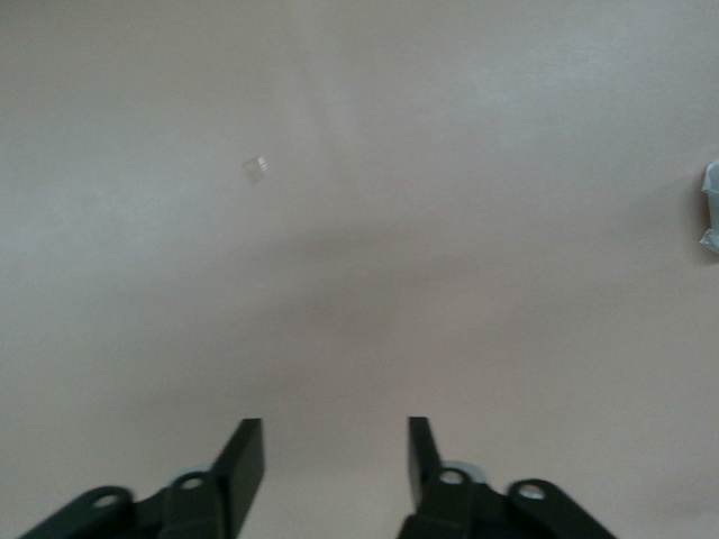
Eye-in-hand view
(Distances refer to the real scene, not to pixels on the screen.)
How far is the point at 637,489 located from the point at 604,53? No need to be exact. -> 536 millimetres.
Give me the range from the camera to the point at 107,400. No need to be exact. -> 627 millimetres.
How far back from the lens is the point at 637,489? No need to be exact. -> 566 millimetres.
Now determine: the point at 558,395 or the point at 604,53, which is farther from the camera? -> The point at 558,395.
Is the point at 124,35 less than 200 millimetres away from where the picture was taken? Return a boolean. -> False
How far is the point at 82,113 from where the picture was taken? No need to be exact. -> 521 millimetres.
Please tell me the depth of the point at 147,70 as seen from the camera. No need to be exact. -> 499 millimetres.
